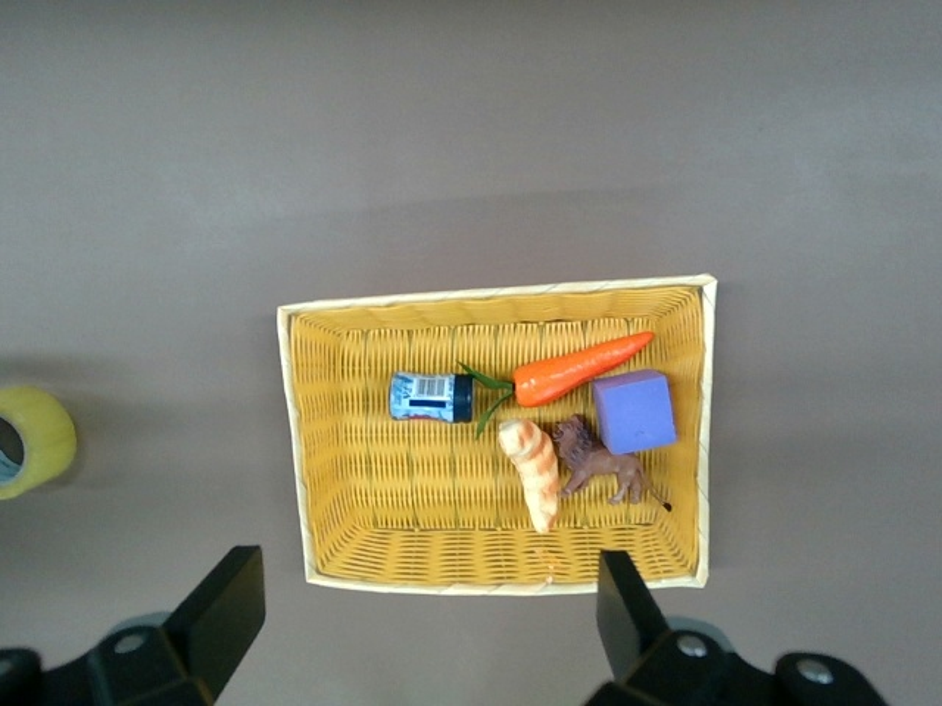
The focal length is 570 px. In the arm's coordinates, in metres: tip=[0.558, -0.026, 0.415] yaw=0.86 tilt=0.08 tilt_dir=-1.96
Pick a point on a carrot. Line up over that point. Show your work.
Carrot: pixel (540, 381)
Where the gripper would land: (490, 357)
Gap right in the image ≈ 0.050 m
Gap up in the image ≈ -0.019 m
Image right, in the arm's axes = (cos(yaw), sin(yaw)) = (cos(0.86), sin(0.86)) = (0.652, 0.758)
Image up, in the arm's axes = (-sin(yaw), cos(yaw)) = (-0.758, 0.652)
Move = gap right * image right + gap up * image up = 0.050 * (0.652, 0.758) + (-0.019) * (-0.758, 0.652) = (0.047, 0.026) m
New position = tip + move = (0.558, -0.026) + (0.047, 0.026) = (0.605, 0.000) m
Distance to move = sqrt(0.047^2 + 0.026^2) = 0.054 m
Lined up already (within 0.02 m)? 0.054 >= 0.02, so no
